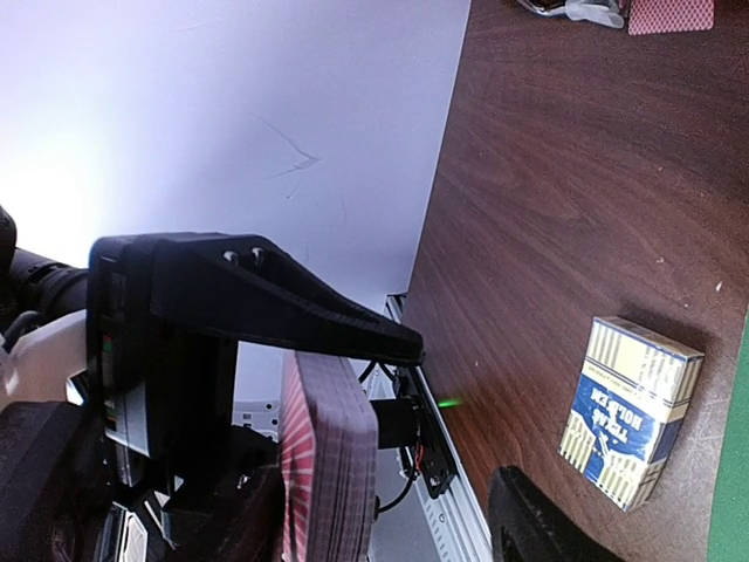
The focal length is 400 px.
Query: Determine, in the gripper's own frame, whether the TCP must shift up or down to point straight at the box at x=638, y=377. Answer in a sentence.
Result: The gripper should go down.
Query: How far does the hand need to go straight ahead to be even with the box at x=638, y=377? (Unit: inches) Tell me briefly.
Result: 2.7 inches from the fingertips.
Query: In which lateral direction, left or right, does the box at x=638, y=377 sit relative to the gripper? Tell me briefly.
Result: Right, judging by the image.
